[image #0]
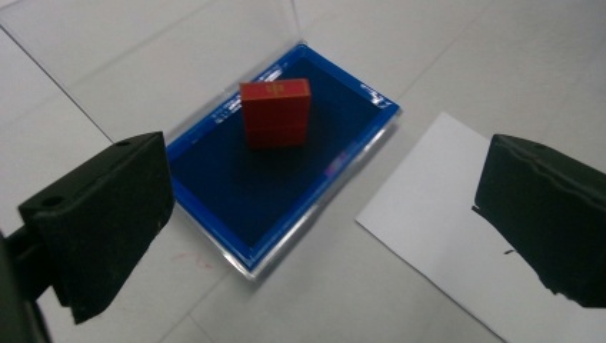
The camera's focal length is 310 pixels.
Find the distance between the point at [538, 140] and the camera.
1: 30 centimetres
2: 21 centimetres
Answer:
2
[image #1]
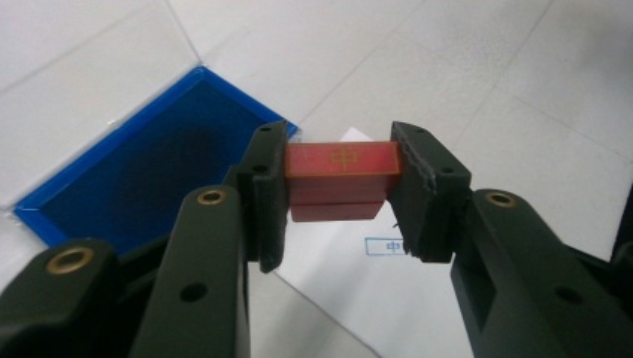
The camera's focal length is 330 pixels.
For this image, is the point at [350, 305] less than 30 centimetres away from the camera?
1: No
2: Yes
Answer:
2
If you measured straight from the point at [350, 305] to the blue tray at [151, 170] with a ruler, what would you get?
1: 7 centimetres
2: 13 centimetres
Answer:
2
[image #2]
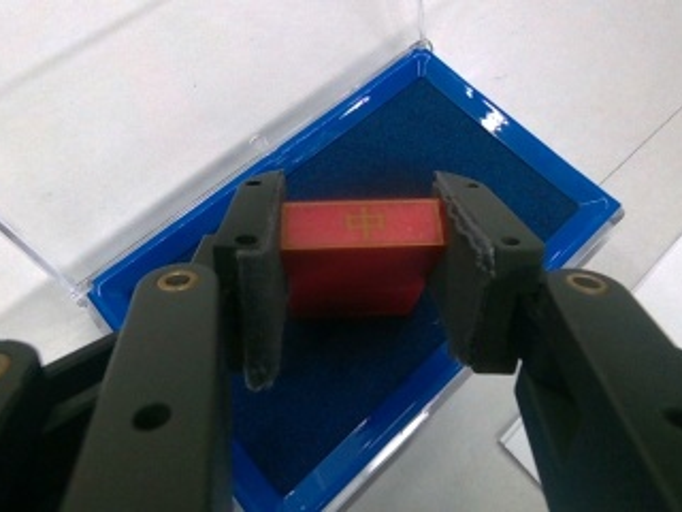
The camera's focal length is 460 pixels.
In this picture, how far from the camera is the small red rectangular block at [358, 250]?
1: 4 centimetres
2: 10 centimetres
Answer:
2
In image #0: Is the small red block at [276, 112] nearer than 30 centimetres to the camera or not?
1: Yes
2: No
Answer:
1
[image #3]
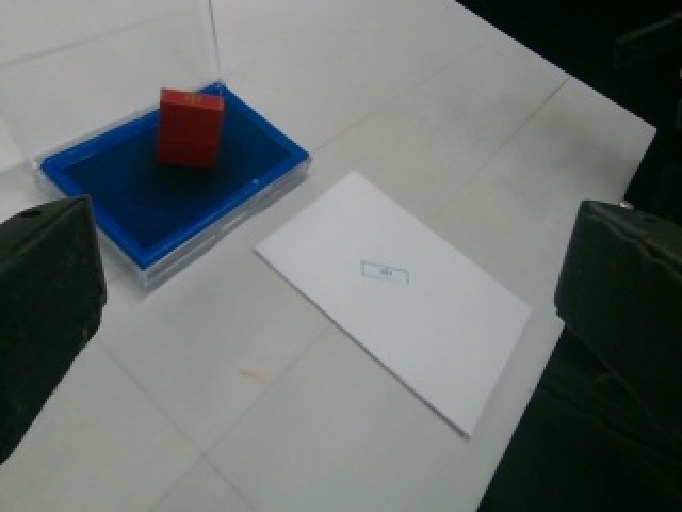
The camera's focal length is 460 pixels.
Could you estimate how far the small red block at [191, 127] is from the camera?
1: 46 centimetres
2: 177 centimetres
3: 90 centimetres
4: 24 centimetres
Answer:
4
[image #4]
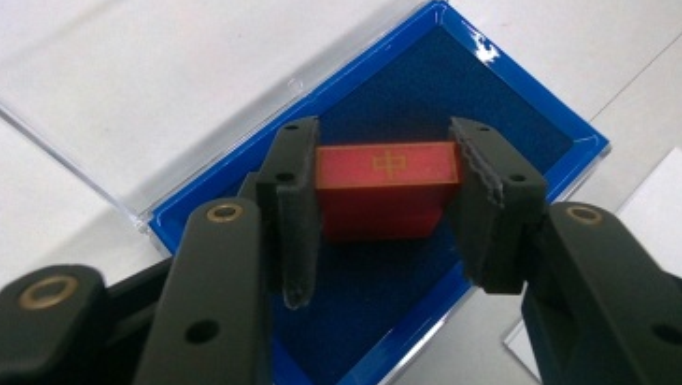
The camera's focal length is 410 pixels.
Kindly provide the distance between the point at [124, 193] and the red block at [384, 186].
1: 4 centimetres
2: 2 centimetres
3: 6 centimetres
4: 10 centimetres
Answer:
4
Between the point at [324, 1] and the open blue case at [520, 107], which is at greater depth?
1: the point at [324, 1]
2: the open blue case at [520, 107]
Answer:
1
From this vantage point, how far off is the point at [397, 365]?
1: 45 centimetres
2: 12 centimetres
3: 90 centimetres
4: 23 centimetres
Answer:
2
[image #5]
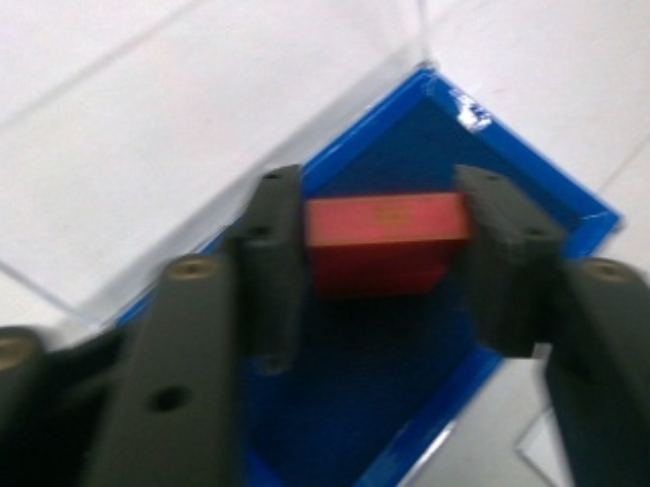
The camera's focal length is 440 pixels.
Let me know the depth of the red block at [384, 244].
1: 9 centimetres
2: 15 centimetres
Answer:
1
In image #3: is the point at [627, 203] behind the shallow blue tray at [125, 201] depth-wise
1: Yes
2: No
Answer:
1
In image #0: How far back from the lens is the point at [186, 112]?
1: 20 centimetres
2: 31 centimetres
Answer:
1
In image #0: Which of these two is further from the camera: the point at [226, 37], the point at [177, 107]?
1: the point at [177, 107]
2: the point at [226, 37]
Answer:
2
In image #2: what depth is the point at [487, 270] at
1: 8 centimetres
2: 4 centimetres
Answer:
1
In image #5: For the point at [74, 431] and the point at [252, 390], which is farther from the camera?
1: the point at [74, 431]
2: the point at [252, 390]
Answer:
2
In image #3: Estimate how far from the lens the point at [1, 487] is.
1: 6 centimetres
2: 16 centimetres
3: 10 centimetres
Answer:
2
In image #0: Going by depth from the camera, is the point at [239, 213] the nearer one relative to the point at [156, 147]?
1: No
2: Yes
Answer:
1
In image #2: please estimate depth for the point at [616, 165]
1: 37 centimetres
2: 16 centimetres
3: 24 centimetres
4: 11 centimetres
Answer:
2
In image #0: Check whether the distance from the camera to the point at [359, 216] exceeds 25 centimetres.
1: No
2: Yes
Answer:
1
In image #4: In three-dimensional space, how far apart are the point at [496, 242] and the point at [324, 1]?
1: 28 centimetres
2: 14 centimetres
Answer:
2
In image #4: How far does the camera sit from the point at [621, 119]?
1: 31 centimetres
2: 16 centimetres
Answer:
2
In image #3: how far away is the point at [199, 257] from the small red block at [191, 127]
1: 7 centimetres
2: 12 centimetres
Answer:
1
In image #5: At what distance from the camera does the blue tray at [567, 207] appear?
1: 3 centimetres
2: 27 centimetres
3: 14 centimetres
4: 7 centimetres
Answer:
3
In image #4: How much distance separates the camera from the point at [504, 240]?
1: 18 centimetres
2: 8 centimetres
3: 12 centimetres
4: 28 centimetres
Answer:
2
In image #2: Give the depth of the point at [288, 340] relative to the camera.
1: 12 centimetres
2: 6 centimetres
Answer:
1
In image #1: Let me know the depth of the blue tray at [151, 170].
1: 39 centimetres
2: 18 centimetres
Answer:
2
